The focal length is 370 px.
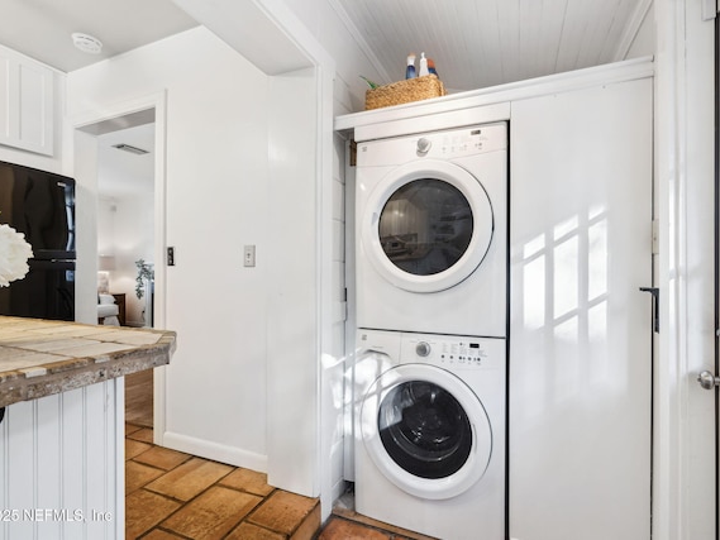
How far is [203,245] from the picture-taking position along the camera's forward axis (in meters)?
2.07

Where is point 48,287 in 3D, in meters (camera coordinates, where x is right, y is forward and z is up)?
(-1.87, 2.32, -0.11)

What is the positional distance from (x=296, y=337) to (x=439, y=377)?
0.64 metres

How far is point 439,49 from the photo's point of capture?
83.0 inches

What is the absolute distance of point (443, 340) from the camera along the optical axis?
150 centimetres

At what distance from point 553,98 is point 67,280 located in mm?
2871

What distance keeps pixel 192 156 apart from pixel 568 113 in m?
1.86

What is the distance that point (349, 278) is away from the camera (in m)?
1.87

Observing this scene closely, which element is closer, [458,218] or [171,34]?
[458,218]

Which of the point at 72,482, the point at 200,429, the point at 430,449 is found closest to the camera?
the point at 72,482

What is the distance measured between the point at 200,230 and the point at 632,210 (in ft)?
6.59

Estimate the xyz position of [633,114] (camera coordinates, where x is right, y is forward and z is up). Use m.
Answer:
(0.97, 1.26, 0.55)

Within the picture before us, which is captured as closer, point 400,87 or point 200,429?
point 400,87

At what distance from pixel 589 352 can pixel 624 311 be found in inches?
7.5

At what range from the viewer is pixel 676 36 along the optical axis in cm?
110

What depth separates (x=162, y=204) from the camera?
218 centimetres

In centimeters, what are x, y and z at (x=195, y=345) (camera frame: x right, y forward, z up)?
(-91, 209, -42)

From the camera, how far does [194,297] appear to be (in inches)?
82.9

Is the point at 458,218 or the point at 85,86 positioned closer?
the point at 458,218

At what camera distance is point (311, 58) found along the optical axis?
1557 millimetres

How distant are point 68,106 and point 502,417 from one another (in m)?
3.21

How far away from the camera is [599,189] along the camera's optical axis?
1.31 meters

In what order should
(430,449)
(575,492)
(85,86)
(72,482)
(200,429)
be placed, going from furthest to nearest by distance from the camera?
(85,86), (200,429), (430,449), (575,492), (72,482)
